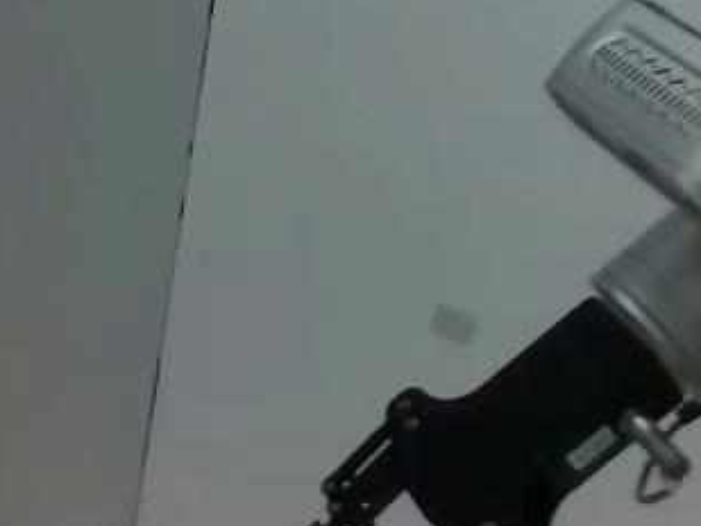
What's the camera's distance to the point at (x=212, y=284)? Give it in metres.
Roughly 0.929 m.
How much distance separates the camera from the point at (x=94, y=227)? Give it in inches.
32.4 in.
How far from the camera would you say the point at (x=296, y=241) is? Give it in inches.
36.1 in, roughly.
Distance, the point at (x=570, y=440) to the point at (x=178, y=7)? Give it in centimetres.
Approximately 50.1 cm.
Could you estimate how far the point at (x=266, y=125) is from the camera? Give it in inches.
Somewhere near 36.2 in.
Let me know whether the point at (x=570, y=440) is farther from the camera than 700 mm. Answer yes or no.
No.
